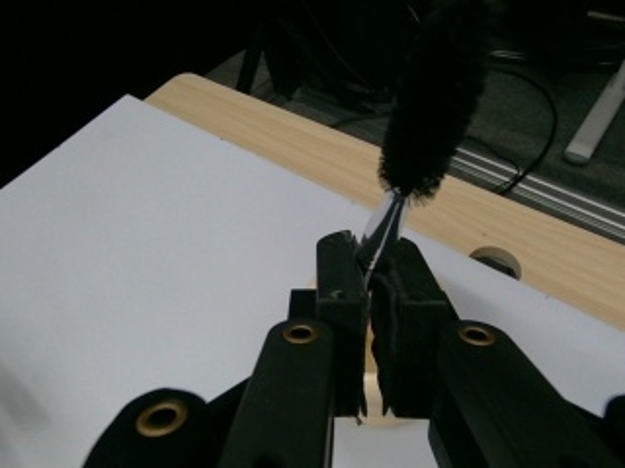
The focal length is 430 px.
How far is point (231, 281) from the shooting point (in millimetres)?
412

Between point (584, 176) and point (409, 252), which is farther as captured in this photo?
point (584, 176)

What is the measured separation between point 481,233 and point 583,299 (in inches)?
4.15

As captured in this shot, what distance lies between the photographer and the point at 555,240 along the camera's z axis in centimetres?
40.3

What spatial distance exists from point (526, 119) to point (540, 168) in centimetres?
21.5

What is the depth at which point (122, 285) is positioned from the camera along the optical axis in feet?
1.423

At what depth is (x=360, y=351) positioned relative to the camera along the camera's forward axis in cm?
8.0

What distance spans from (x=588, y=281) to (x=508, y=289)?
8.2 cm

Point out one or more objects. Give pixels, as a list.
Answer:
- brush (430, 92)

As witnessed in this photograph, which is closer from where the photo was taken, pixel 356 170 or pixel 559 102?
pixel 356 170

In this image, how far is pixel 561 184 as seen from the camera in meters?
1.233

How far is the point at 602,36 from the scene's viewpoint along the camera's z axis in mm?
1525

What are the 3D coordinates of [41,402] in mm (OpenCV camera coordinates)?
(-240, 150, 378)

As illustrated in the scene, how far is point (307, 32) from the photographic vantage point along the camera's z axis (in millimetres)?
1418

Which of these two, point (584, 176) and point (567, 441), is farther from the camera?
point (584, 176)

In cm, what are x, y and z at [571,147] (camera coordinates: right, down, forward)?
(77.2, -25.9, 124.5)

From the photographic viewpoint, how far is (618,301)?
36.1 cm

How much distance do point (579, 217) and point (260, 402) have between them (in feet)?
4.392
